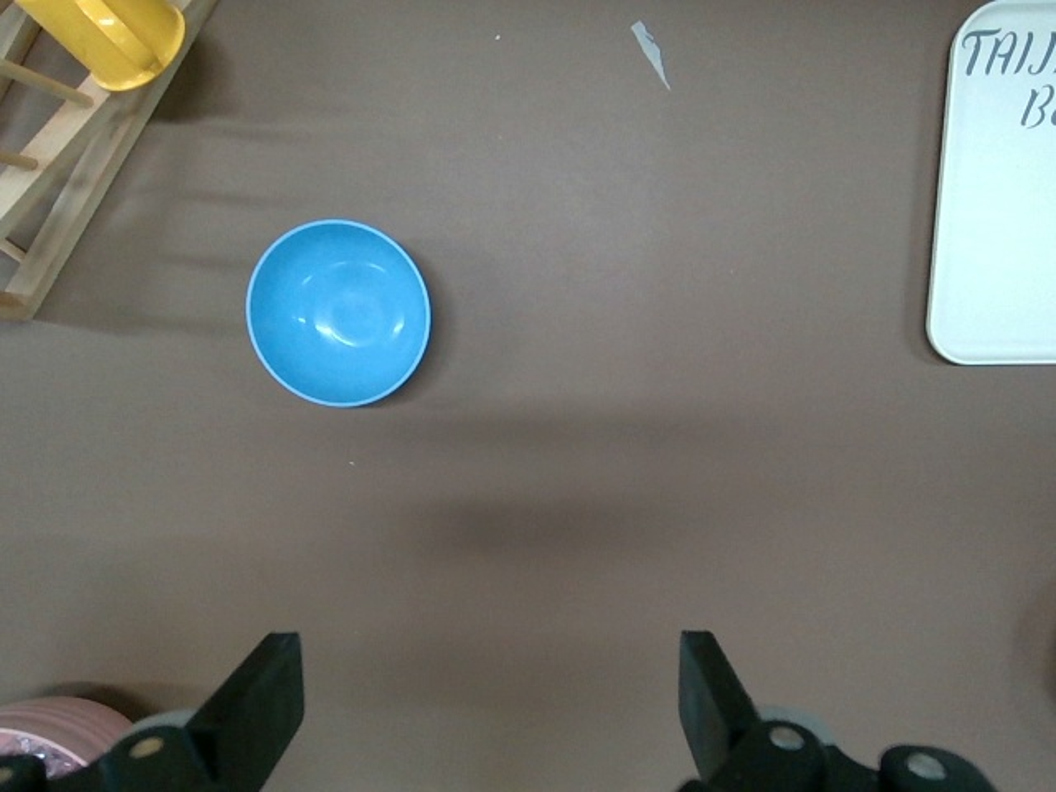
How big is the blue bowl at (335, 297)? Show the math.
Real span ~ 13.6 cm
Opposite edges: (338, 220), (338, 406)
Span in the image = 406 - 220 = 186 px
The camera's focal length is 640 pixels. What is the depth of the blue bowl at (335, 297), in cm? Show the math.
Distance = focal length * real span / span in the image = 640 * 13.6 / 186 = 46.8 cm
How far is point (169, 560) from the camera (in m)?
0.55
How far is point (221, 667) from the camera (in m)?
0.56
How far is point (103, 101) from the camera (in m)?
0.44
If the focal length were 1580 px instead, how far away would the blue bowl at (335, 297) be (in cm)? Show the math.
Distance = focal length * real span / span in the image = 1580 * 13.6 / 186 = 115.5 cm
